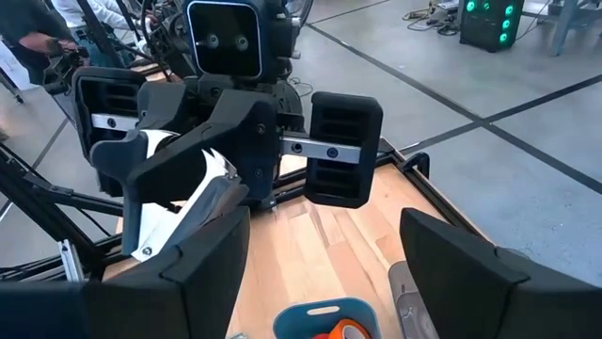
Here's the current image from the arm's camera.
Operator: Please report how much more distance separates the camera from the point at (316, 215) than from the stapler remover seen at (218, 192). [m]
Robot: 0.54 metres.
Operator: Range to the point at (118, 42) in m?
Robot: 1.85 metres.
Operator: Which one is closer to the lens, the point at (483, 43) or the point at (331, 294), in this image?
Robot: The point at (331, 294).
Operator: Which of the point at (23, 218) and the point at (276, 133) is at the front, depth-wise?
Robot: The point at (276, 133).
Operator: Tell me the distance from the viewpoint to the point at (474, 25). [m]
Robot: 3.21 metres.
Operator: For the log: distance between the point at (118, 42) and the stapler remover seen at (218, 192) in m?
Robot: 2.16 metres.
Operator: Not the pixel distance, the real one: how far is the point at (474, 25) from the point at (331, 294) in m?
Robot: 3.66 metres.
